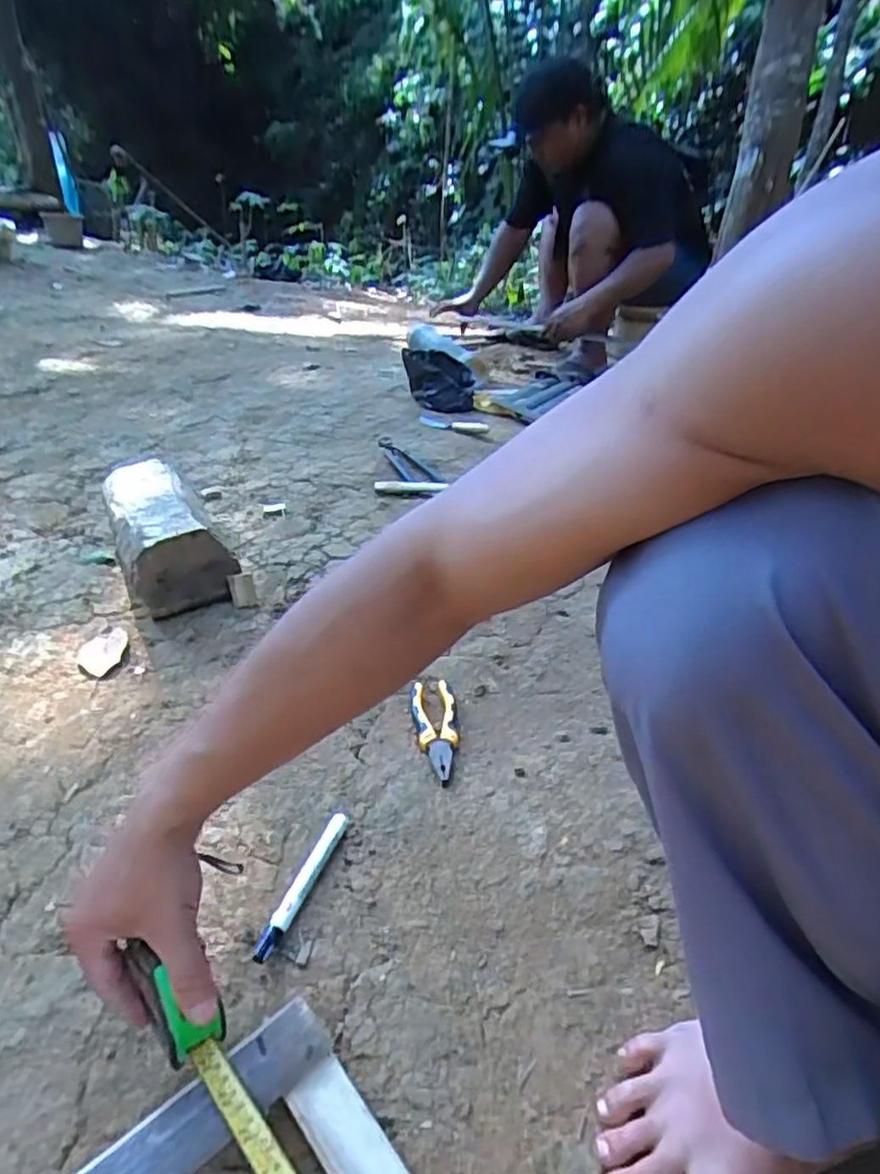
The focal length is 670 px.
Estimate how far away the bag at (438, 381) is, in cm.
160.1
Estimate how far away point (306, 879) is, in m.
0.562
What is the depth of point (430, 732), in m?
0.731
